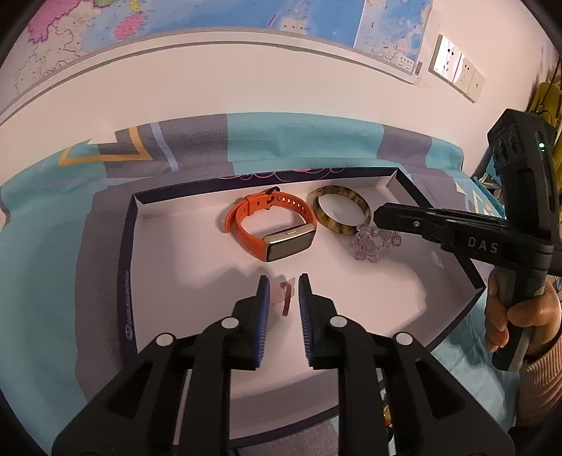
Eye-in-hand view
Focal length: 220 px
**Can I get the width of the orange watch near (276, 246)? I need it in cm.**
Looks like 6.6cm.

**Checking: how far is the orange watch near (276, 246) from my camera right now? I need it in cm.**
Around 15.2cm.

